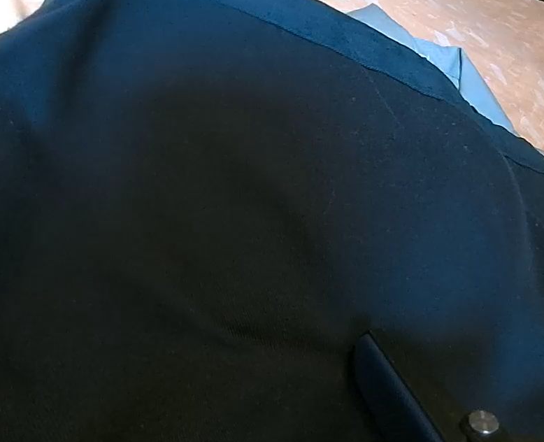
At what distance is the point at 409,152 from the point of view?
0.663 ft

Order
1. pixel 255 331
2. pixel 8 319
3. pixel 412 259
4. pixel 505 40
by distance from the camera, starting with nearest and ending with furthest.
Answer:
pixel 8 319, pixel 255 331, pixel 412 259, pixel 505 40

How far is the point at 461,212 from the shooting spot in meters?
0.19

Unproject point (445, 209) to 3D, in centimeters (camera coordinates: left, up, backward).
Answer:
(-7.8, 0.5, -18.5)

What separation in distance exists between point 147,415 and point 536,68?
814 mm

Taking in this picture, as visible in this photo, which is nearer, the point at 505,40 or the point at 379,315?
the point at 379,315

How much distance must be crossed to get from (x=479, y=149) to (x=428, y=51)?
207mm

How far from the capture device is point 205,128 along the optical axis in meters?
0.16

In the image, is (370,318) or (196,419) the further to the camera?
(370,318)

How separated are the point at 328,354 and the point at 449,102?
20.8cm

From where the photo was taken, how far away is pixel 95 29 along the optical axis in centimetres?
16.3

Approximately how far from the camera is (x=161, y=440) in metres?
0.09

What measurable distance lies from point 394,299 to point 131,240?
0.09 metres

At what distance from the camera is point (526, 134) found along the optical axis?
1.507 feet

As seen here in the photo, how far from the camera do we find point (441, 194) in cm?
19.0

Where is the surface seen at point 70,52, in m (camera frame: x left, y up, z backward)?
(0.077, 0.067, -0.148)

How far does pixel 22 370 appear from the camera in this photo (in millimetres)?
83

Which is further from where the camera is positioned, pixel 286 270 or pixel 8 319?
pixel 286 270

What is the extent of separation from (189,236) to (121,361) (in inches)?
1.78

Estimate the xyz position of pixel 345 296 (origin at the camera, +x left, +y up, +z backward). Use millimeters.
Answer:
(-24, -24, -138)

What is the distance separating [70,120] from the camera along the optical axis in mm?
134

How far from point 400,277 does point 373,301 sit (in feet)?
0.06

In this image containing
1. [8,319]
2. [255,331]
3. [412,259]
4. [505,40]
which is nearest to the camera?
[8,319]
